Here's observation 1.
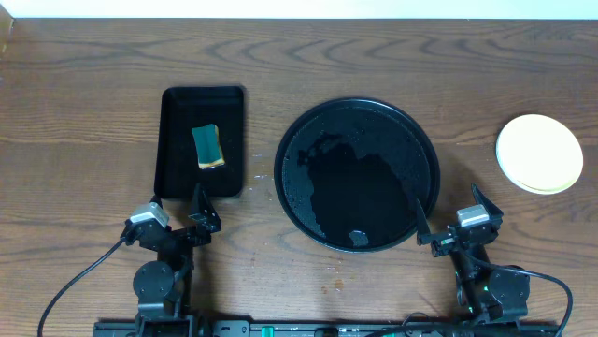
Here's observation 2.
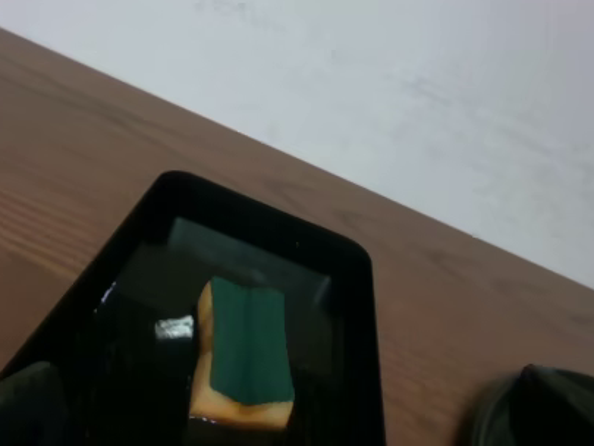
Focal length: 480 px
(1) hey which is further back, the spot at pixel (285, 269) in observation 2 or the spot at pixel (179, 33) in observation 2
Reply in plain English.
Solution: Farther: the spot at pixel (179, 33) in observation 2
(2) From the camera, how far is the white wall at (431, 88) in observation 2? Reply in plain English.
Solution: Roughly 55.0 cm from the viewpoint.
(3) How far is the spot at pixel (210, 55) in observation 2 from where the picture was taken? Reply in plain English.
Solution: It's about 56.3 cm away.
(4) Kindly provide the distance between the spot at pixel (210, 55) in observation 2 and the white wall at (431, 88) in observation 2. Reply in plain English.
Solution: I get 26.2 cm.
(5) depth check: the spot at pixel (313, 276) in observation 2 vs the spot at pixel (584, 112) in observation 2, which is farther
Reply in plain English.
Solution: The spot at pixel (584, 112) in observation 2 sits farther back.
